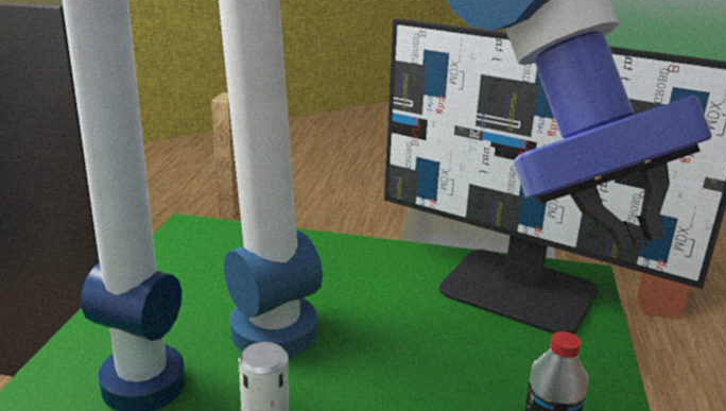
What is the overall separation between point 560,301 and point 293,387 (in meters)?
0.45

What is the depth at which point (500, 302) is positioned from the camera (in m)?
1.08

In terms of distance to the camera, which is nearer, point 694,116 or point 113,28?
point 694,116

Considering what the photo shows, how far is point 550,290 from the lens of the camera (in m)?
1.12

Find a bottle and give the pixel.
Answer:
(555, 397)

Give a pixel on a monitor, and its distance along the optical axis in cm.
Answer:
(507,114), 102.6 cm

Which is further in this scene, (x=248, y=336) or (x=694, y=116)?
(x=248, y=336)

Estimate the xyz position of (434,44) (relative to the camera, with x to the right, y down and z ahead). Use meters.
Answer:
(0.108, -0.243, 1.045)

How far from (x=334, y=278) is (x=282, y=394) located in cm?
40.3

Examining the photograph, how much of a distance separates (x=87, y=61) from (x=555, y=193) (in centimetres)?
46.8

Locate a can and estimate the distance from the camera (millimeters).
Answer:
(264, 397), 741 millimeters

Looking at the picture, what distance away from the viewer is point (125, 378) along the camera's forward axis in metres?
0.85

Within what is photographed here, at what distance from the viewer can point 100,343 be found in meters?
0.97

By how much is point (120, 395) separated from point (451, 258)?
611 mm

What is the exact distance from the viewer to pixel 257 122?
2.769 ft

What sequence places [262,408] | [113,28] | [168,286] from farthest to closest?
[168,286] > [262,408] > [113,28]

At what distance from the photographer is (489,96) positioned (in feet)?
3.38

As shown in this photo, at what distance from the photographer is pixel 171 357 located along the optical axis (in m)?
0.89

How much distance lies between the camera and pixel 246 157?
0.86 m

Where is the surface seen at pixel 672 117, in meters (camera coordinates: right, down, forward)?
(0.206, -0.059, 0.471)
